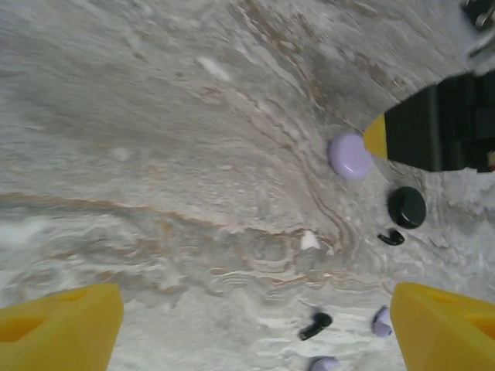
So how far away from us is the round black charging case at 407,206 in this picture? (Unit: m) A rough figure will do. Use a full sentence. Seen from the camera, the round black charging case at 407,206 lies at a depth of 0.34 m.
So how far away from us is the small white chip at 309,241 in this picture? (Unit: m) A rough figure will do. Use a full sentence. Seen from the camera, the small white chip at 309,241 lies at a depth of 0.29 m.
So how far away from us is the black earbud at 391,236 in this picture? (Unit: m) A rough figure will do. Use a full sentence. Seen from the camera, the black earbud at 391,236 lies at a depth of 0.34 m.
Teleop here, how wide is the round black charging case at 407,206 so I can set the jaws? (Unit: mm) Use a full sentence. The round black charging case at 407,206 measures 45 mm across.
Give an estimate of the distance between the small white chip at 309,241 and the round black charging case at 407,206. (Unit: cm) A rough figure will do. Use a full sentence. The vector from the small white chip at 309,241 to the round black charging case at 407,206 has a length of 13 cm.
